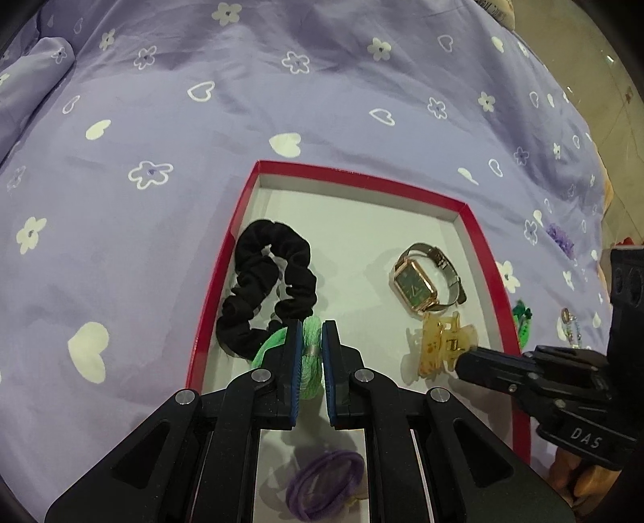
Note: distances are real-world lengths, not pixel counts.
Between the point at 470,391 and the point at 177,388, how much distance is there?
0.193 metres

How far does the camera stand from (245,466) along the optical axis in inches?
1.68

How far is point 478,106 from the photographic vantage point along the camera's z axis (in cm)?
32.8

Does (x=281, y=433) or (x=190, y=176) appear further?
(x=190, y=176)

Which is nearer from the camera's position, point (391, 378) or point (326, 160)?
point (391, 378)

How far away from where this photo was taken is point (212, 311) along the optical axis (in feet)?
0.413

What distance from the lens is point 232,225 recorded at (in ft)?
0.508

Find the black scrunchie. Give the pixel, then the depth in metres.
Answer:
[266, 285], 0.145 metres

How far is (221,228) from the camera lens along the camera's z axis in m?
0.175

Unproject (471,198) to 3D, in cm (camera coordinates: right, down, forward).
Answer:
(20.3, -8.3, 25.9)

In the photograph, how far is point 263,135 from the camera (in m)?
0.245

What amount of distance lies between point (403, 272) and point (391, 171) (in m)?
0.138

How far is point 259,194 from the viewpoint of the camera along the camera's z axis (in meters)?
0.208

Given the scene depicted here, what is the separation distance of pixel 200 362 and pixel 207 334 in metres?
0.016

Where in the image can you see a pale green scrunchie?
(312, 342)

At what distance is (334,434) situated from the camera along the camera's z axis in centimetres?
11.5

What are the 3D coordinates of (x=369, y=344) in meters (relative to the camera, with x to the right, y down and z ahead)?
(0.037, 0.051, 0.150)

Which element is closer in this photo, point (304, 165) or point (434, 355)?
point (434, 355)

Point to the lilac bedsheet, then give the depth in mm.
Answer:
(322, 80), 283 mm

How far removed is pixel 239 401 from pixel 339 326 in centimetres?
9.8

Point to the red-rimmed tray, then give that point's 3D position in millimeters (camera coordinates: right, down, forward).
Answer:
(479, 241), at (159, -22, 195)
